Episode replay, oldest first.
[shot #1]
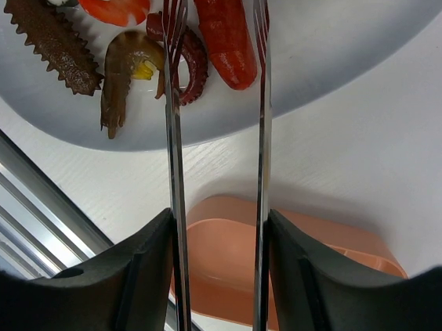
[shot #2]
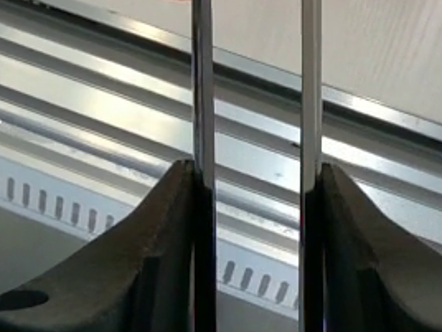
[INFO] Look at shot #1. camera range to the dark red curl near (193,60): 205 mm
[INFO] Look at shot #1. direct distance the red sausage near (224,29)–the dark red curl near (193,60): 31 mm
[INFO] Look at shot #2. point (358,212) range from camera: 111 mm
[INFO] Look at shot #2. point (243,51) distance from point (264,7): 26 mm
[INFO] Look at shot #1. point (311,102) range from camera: 194 mm
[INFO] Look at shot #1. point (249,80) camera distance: 202 mm
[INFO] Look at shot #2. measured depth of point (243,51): 309 mm
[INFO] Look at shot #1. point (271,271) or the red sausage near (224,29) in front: point (271,271)
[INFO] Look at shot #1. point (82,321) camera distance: 55 mm
